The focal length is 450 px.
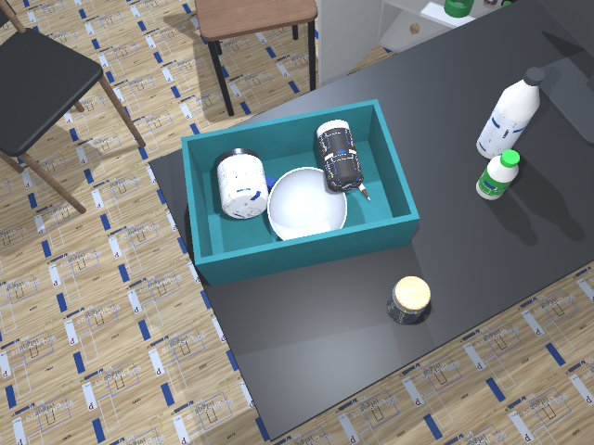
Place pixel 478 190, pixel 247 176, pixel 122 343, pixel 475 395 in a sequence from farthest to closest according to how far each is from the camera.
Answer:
pixel 122 343 > pixel 475 395 > pixel 478 190 > pixel 247 176

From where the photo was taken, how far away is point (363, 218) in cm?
89.1

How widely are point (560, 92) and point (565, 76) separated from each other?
0.05 m

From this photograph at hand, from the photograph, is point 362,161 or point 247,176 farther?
point 362,161

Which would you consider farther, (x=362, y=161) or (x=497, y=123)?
(x=362, y=161)

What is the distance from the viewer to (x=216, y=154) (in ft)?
2.97

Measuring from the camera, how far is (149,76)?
216.9 centimetres

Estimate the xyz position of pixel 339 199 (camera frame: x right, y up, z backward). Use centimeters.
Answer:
(8.1, 4.4, -86.8)

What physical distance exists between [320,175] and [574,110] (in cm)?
57.6

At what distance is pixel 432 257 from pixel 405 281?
5.81 inches

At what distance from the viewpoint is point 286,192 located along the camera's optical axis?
0.87 meters

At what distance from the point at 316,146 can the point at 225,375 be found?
97.2 cm

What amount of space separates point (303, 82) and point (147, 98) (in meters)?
0.73

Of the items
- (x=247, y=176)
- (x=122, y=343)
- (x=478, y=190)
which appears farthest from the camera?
(x=122, y=343)

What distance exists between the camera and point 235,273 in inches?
32.14

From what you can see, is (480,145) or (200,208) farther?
(480,145)

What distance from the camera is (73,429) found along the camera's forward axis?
1.52 m

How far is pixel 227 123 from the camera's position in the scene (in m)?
2.03

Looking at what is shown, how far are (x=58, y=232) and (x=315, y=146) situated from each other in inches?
53.41

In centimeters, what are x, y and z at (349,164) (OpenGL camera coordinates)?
(9.1, 10.1, -78.8)

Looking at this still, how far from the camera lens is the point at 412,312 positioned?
0.73 metres

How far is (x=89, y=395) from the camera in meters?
1.57

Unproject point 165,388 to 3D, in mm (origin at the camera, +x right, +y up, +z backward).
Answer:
(-453, -574, -1563)
